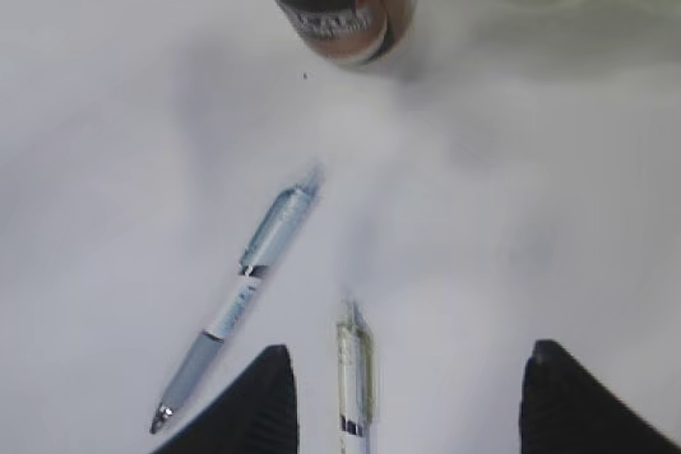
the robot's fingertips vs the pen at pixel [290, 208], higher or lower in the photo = lower
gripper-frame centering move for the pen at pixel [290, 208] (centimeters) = left by 5, down by 5
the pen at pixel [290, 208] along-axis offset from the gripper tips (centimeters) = 19
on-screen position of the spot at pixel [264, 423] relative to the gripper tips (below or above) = below
